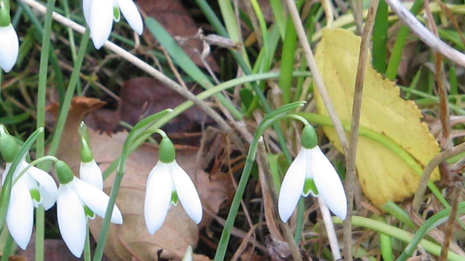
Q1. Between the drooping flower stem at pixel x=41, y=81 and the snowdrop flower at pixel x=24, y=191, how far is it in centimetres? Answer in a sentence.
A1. Taking depth into account, the snowdrop flower at pixel x=24, y=191 and the drooping flower stem at pixel x=41, y=81 are 5.9 cm apart.

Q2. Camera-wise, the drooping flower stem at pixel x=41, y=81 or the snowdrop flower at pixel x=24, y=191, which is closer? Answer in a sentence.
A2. Looking at the drooping flower stem at pixel x=41, y=81 and the snowdrop flower at pixel x=24, y=191, what sits nearer the lens is the snowdrop flower.

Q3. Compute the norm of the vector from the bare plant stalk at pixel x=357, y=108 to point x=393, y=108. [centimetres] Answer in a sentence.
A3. The distance separating the bare plant stalk at pixel x=357, y=108 and point x=393, y=108 is roughly 3.5 cm.

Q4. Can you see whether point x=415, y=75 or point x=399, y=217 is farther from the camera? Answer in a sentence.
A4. Of the pair point x=415, y=75 and point x=399, y=217, the one farther out is point x=415, y=75.

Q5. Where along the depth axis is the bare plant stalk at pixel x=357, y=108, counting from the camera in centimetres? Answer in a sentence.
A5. The bare plant stalk at pixel x=357, y=108 is at a depth of 25.3 cm.

